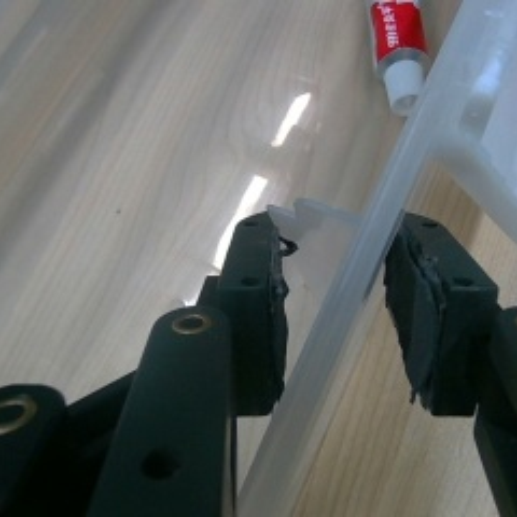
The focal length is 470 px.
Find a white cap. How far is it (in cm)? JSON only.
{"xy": [403, 72], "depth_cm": 17.6}
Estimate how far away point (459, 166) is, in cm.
9.6
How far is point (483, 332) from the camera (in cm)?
7.9
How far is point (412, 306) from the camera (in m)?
0.092
